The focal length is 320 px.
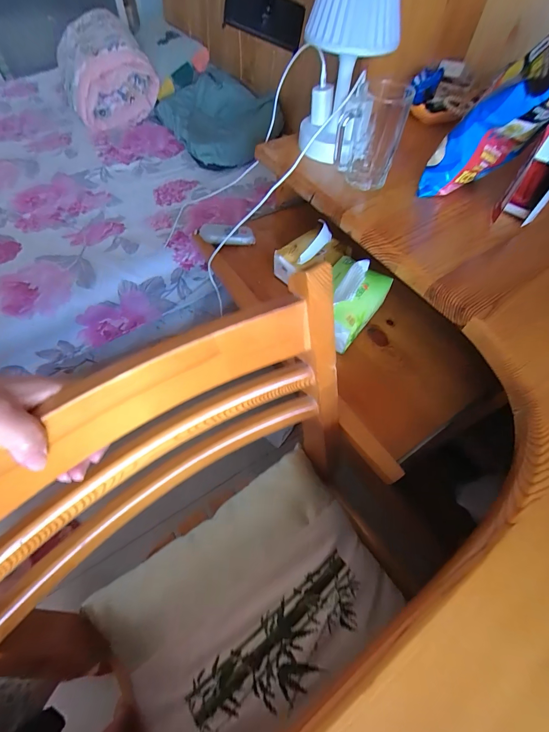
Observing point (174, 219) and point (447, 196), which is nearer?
point (447, 196)

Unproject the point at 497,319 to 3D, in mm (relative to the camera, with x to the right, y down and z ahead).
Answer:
(270, -56, 390)

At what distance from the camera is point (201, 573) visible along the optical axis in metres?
0.427

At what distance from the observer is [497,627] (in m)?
0.230

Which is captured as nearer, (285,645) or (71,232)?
(285,645)

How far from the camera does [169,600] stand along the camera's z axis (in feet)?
1.368

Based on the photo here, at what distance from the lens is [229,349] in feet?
0.966

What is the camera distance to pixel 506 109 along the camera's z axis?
1.353ft

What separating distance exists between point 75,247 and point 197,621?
83.9cm

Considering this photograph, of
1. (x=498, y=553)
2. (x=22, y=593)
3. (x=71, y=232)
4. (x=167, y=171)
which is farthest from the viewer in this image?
(x=167, y=171)

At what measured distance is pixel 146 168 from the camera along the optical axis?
1.033m

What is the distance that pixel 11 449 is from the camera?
0.224 meters

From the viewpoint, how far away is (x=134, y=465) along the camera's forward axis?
1.039ft

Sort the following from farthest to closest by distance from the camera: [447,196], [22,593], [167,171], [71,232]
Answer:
1. [167,171]
2. [71,232]
3. [447,196]
4. [22,593]

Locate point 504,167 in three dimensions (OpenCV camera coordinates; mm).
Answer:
(364, -314, 511)

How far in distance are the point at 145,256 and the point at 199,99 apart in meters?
0.683

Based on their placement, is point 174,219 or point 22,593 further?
point 174,219

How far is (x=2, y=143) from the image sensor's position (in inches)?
43.23

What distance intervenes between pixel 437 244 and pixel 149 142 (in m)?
1.085

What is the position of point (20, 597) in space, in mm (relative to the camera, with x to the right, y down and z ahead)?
(-236, 215, 300)

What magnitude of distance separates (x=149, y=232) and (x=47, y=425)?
73.0 cm

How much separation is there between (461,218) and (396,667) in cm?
55.5

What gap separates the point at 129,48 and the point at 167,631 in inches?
59.16
